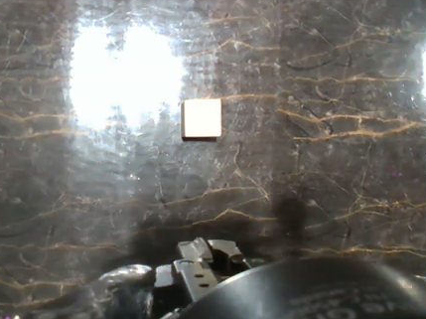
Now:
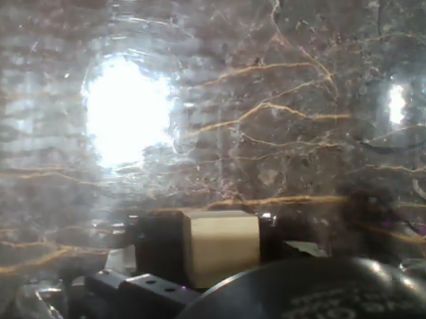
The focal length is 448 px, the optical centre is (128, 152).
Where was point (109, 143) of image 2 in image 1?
[139, 61]
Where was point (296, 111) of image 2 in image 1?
[248, 44]
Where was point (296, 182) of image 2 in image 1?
[246, 85]
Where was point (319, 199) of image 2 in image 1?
[259, 95]
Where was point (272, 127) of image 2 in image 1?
[234, 53]
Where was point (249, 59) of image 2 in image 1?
[222, 13]
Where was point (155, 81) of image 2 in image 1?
[167, 26]
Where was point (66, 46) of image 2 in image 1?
[115, 4]
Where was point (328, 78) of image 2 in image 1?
[267, 24]
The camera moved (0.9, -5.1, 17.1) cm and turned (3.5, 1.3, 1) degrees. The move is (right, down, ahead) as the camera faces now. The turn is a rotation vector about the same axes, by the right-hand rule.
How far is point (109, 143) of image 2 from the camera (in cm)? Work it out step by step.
In image 1: (139, 61)
Lens distortion: small
With the camera's turn undone = (139, 61) rotated by (-3.5, -1.3, -1) degrees = (127, 89)
Disparity in y = 89 − 143 = -54 px
Pixels from centre = 89 − 152 = -63 px
Depth = (focal length × move down − pixels from centre × move ahead) ÷ disparity = (448 × (-5.1) − (-63) × 17.1) ÷ (-54) = (-2284.8 − (-1077.3)) ÷ (-54) = -1207.5 ÷ (-54) = 22.4 cm
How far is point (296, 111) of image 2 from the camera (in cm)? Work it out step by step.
In image 1: (248, 44)
Lens distortion: small
With the camera's turn undone = (248, 44) rotated by (-3.5, -1.3, -1) degrees = (234, 71)
Disparity in x = 234 − 296 = -62 px
Pixels from centre = 234 − 128 = 106 px
Depth = (focal length × move right − pixels from centre × move ahead) ÷ disparity = (448 × 0.9 − 106 × 17.1) ÷ (-62) = (403.2 − 1812.6) ÷ (-62) = -1409.4 ÷ (-62) = 22.7 cm
